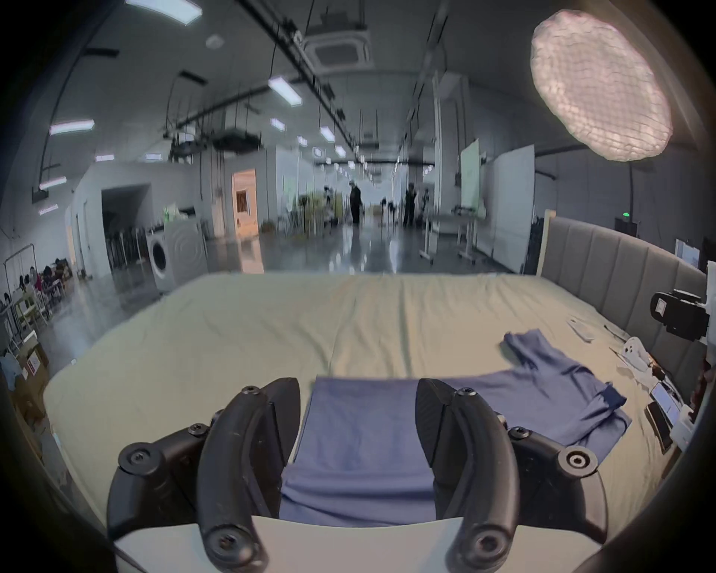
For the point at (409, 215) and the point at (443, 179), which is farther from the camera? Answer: My answer is the point at (409, 215).
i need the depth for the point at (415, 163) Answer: That's 6.15 metres.
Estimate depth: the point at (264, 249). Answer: Around 4.33 metres.
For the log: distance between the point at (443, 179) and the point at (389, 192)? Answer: Roughly 2.15 metres in a straight line.
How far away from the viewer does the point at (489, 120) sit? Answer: The depth is 4.67 metres.
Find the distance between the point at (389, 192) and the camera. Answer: The camera is 6.65 metres from the point at (389, 192).
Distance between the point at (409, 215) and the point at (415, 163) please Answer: It's about 1.89 metres.
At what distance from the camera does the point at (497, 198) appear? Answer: Its depth is about 2.79 metres.
